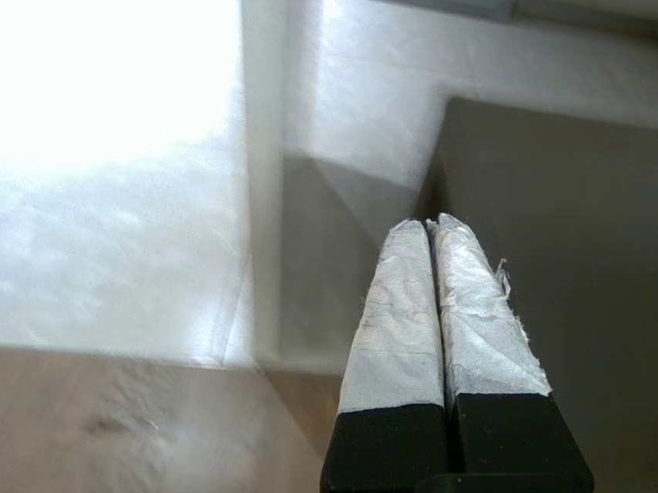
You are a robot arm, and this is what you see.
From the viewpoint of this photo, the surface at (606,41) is 215 cm away.
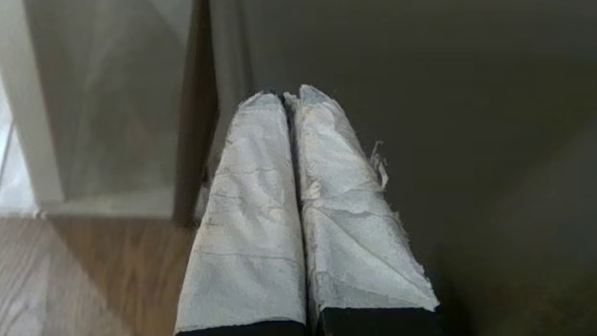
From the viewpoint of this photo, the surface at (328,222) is 10 cm away.
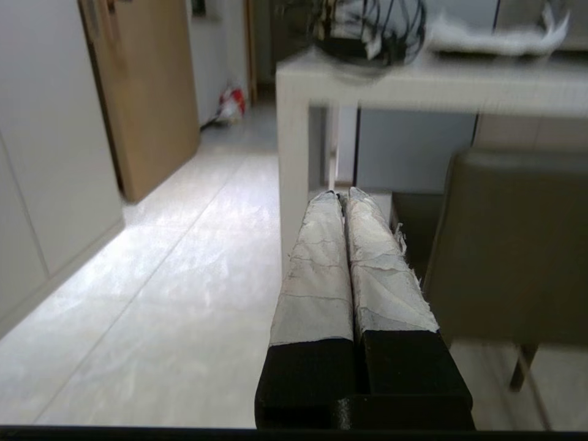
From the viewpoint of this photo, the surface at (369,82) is 48 cm away.
